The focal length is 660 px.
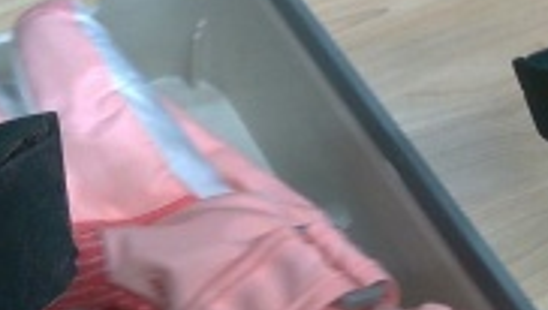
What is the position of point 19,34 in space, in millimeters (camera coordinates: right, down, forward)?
(-74, -35, 194)

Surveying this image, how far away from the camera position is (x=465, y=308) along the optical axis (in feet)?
0.642

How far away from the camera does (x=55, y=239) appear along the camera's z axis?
0.294 feet

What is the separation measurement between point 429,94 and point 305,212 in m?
0.199

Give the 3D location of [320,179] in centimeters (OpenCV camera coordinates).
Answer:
(1.9, 0.9, 25.5)

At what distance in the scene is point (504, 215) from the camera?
11.79 inches

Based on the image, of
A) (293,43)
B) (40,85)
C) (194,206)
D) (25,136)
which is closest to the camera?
(25,136)

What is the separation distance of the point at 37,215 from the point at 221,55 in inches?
8.72

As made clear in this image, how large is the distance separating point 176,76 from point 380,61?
0.108 meters

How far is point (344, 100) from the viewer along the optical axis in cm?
22.4

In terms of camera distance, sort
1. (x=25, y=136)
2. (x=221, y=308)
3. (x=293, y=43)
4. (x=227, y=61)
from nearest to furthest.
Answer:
1. (x=25, y=136)
2. (x=221, y=308)
3. (x=293, y=43)
4. (x=227, y=61)

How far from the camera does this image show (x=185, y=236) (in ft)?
0.456

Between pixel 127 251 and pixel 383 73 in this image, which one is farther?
pixel 383 73

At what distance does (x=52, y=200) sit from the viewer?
0.088m

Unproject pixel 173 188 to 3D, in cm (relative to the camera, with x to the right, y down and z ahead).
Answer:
(-2.4, 0.8, 15.9)

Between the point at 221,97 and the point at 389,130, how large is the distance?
125mm

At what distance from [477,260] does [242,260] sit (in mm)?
86

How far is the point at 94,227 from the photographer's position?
15.5 cm

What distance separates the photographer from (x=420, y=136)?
32.0 centimetres

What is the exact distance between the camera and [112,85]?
171mm

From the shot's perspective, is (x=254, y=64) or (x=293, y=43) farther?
(x=254, y=64)

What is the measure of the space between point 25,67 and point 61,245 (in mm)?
105

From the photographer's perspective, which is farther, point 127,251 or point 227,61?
point 227,61
